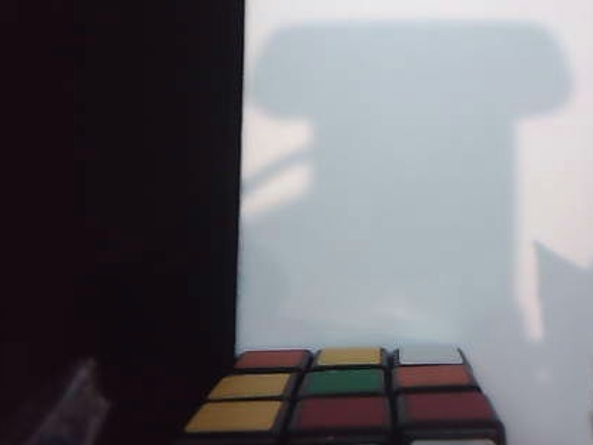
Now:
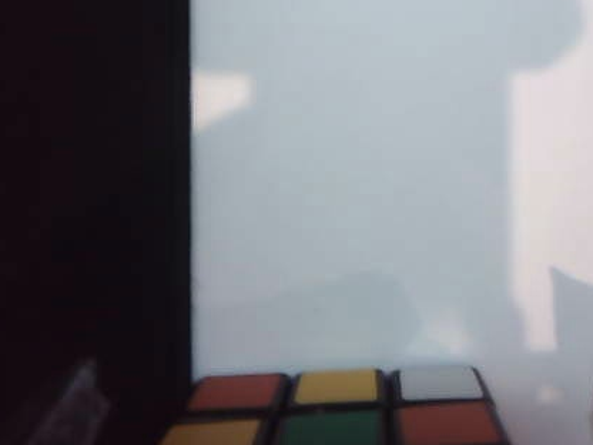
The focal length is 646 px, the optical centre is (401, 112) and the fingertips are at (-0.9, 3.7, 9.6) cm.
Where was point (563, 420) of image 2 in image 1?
[546, 396]
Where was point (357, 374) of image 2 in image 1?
[365, 350]
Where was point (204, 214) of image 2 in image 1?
[251, 224]
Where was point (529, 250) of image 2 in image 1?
[526, 253]
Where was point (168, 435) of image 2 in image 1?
[214, 390]
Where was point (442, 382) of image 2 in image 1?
[433, 356]
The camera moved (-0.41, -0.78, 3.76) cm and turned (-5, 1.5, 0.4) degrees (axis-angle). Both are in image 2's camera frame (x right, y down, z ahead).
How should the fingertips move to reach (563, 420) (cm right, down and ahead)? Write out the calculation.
Same point in image 1: (546, 396)
Lens distortion: small
Corrected for the turn = (546, 396) rotated by (5, -1.5, -0.4) degrees = (526, 329)
Disparity in y = 329 - 420 = -91 px
Pixels from centre = 329 - 112 = 217 px
Depth = (focal length × move down - pixels from centre × move ahead) / disparity = (646 × (-0.78) - 217 × 3.76) / (-91) = (-503.88 - 815.92) / (-91) = -1319.8 / (-91) = 14.5 cm
Right of the camera = (x - centre x) × depth / focal length = (563 - 401) × 14.5 / 646 = 3.6 cm
Down from the camera = (y - centre y) × depth / focal length = (420 - 112) × 14.5 / 646 = 6.9 cm
From the fingertips = (right, down, depth) - fingertips = (3.6, 6.9, 14.5) - (-0.9, 3.7, 9.6) = (4.5, 3.2, 4.9) cm
Would the fingertips close on that exact spot? no
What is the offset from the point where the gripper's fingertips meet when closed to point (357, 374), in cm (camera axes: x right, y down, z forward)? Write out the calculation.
Same point in image 1: (365, 350)
Lens distortion: small
Corrected for the turn = (365, 350) rotated by (5, -1.5, -0.4) degrees = (351, 288)
Disparity in y = 288 - 374 = -86 px
Pixels from centre = 288 - 112 = 176 px
Depth = (focal length × move down - pixels from centre × move ahead) / disparity = (646 × (-0.78) - 176 × 3.76) / (-86) = (-503.88 - 661.76) / (-86) = -1165.64 / (-86) = 13.6 cm
Right of the camera = (x - centre x) × depth / focal length = (357 - 401) × 13.6 / 646 = -0.9 cm
Down from the camera = (y - centre y) × depth / focal length = (374 - 112) × 13.6 / 646 = 5.5 cm
From the fingertips = (right, down, depth) - fingertips = (-0.9, 5.5, 13.6) - (-0.9, 3.7, 9.6) = (0.0, 1.8, 4.0) cm
Would the fingertips close on that exact spot? no
